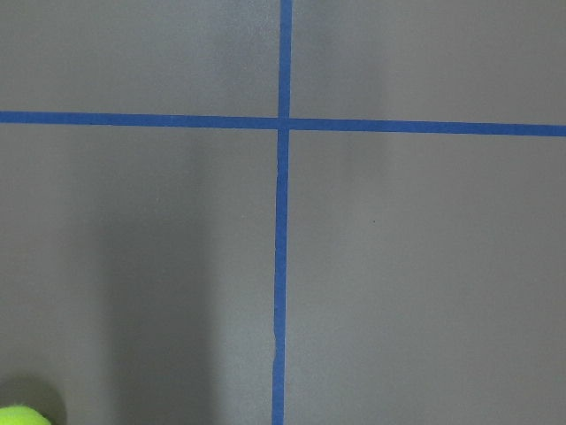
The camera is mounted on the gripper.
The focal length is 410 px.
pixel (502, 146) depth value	37.0 cm
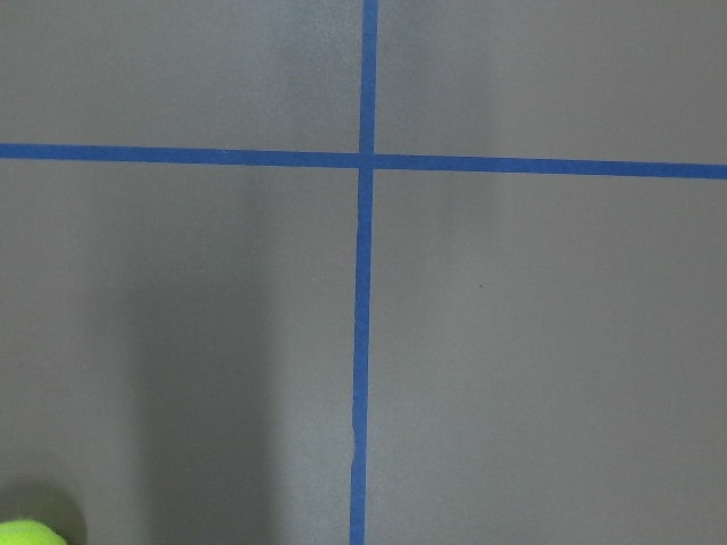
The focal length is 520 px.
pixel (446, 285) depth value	36.6 cm
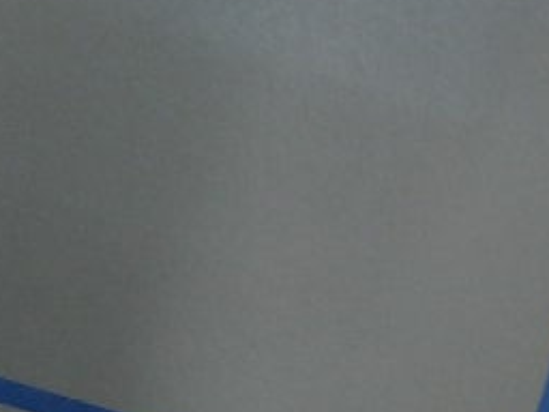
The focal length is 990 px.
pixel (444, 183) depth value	40.8 cm
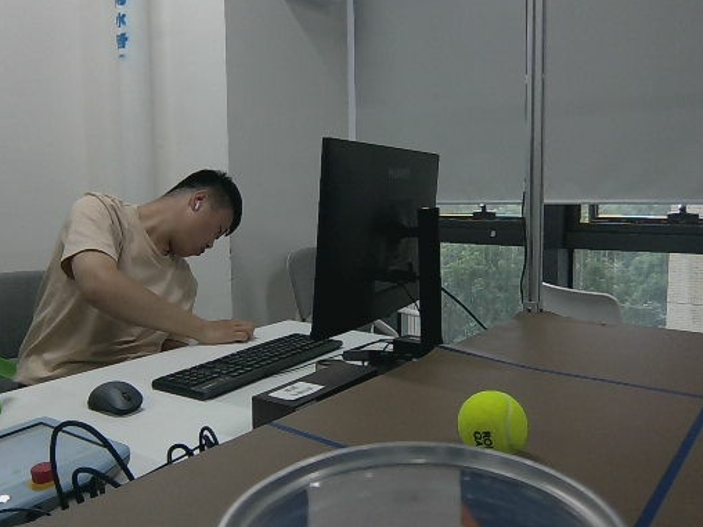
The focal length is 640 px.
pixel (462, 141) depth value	263.6 cm
